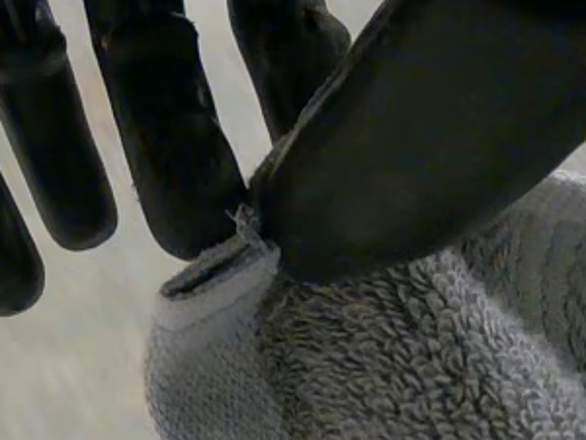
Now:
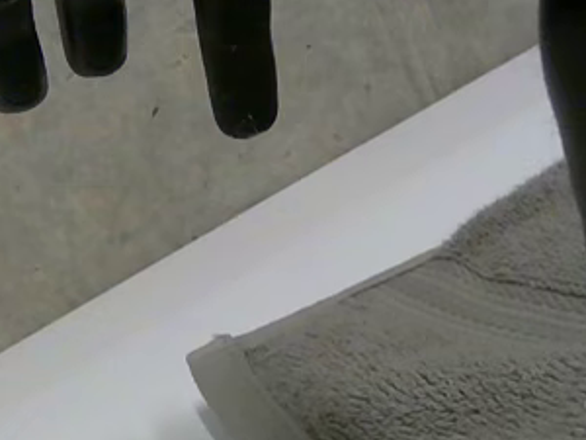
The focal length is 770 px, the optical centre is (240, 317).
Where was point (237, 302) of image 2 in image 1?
out of view
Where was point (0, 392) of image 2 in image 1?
out of view
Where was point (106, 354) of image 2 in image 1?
out of view
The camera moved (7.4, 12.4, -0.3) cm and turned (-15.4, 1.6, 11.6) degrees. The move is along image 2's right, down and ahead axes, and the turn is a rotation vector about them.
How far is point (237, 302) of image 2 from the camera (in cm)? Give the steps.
Match in image 1: out of view, so can't triangulate
Estimated depth ≈ 41.9 cm
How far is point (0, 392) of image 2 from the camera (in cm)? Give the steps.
Match in image 1: out of view, so can't triangulate
Estimated depth ≈ 48.1 cm
